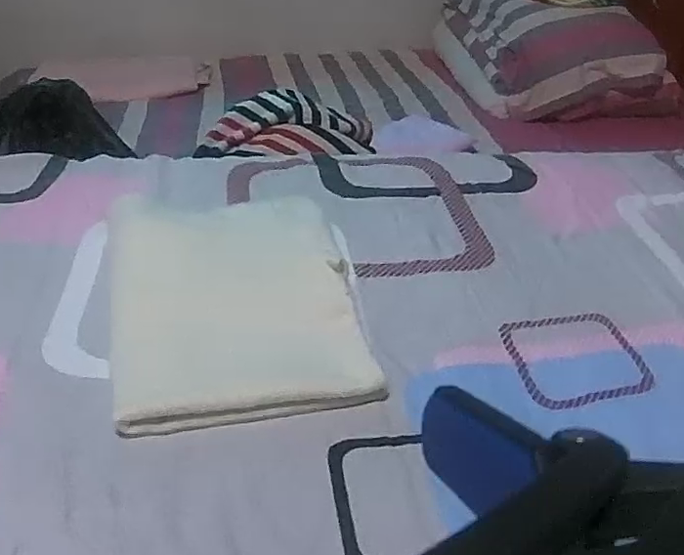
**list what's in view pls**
A folded cream cloth, a bedspread with rounded-square outlines, striped bedding, a stack of bedding or pillows, a dark bundle, a pink item, a small lilac item and part of a black and blue gripper.

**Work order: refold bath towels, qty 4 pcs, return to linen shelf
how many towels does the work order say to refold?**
The work order says 4 pcs.

**Report the depth value at the point at <42, 126>.**
1.13m

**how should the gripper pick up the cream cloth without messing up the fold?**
Grip all the layers together along the folded edge and lift slowly, keeping it level.

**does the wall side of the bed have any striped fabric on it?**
Yes, there's striped fabric at the back by the wall.

